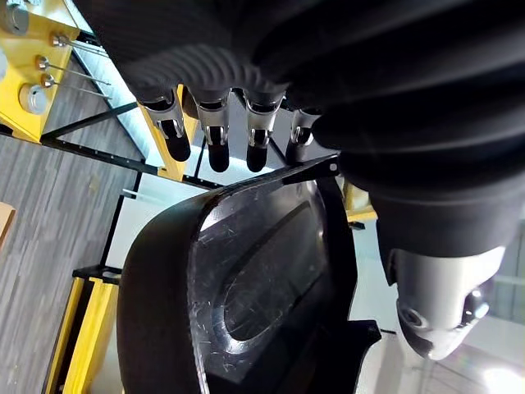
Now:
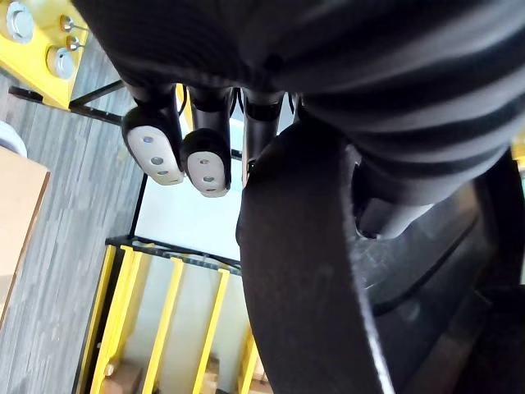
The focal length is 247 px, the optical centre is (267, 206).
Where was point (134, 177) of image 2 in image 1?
[107, 206]
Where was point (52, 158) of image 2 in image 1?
[19, 188]
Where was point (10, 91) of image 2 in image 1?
out of view
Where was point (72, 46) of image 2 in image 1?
[47, 83]
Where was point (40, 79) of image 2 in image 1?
[11, 114]
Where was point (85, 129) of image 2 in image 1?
[56, 160]
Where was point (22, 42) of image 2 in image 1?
out of view
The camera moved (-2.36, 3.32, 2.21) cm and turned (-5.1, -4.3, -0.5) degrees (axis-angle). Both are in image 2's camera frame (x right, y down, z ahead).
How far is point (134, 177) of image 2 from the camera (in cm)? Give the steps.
Match in image 1: (107, 206)
Lens distortion: small
Without the rotation = (107, 206) rotated by (5.1, 4.3, 0.5) degrees = (132, 183)
Disparity in y = 183 - 177 = 6 px, too small to triangulate
Estimated depth ~ 196.8 cm
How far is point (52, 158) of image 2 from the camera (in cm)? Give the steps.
Match in image 1: (19, 188)
Lens distortion: small
Without the rotation = (19, 188) rotated by (5.1, 4.3, 0.5) degrees = (52, 166)
Disparity in y = 166 - 158 = 8 px, too small to triangulate
Estimated depth ~ 110.4 cm
